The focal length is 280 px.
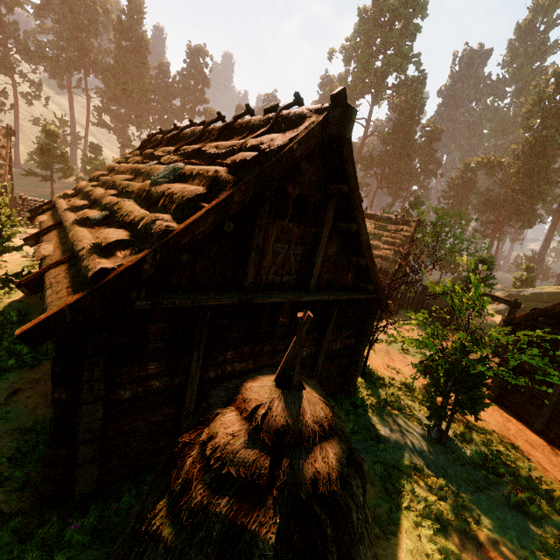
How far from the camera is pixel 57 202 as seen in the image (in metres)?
10.7

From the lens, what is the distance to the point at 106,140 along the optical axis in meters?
77.0

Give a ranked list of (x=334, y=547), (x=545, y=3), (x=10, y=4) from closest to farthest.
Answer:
(x=334, y=547), (x=10, y=4), (x=545, y=3)

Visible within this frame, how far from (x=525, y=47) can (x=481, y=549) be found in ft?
334

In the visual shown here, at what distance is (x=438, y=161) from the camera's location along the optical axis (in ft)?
188

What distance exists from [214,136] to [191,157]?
861mm

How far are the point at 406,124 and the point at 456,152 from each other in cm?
3666

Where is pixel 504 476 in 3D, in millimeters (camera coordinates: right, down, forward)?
(6171, 5401, 7699)

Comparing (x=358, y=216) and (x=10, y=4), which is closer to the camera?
(x=358, y=216)

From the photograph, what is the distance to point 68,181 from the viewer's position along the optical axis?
49.1 metres

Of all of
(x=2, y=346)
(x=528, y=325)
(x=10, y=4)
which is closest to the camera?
(x=2, y=346)

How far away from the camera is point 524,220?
44.0 m

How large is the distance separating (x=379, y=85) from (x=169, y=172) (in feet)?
183

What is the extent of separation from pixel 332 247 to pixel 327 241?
313mm

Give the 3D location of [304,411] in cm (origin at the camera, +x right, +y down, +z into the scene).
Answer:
(27, 141, 300)

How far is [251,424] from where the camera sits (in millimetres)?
2842

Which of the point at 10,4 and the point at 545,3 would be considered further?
the point at 545,3

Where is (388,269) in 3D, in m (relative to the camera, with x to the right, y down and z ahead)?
(9.20, -0.85, 23.66)

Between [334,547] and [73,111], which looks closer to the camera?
[334,547]

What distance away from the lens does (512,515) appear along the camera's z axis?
655cm

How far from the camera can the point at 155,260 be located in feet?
14.0

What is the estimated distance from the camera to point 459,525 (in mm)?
6090

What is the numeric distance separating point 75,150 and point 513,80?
104393mm
